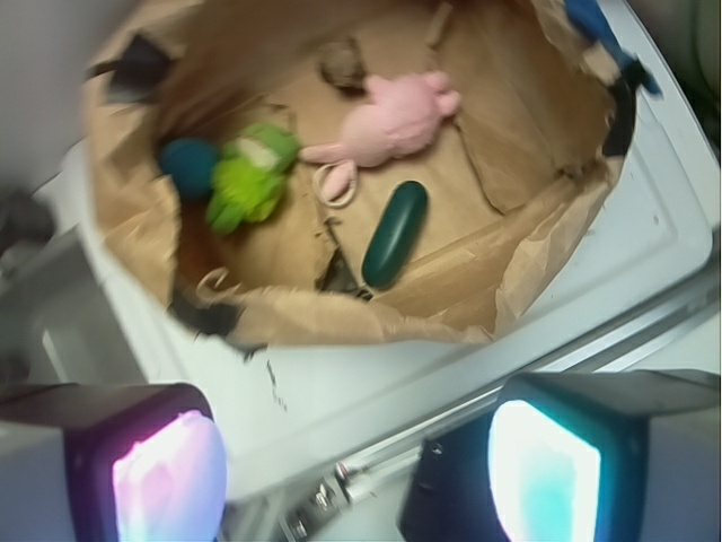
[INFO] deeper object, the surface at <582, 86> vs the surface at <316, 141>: the surface at <316, 141>
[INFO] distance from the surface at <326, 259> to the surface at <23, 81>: 23 cm
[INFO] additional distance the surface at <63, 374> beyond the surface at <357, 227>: 5 cm
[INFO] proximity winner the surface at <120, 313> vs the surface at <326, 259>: the surface at <326, 259>
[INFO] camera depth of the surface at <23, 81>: 22 cm
